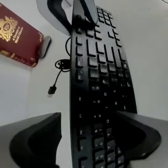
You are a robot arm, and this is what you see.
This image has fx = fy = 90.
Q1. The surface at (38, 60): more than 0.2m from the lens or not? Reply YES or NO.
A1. YES

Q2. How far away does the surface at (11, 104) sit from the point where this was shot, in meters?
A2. 0.272m

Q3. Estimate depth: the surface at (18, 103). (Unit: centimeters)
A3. 29.7cm

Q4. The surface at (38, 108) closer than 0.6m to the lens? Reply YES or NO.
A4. YES

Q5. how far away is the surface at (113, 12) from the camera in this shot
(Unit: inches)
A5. 8.0in

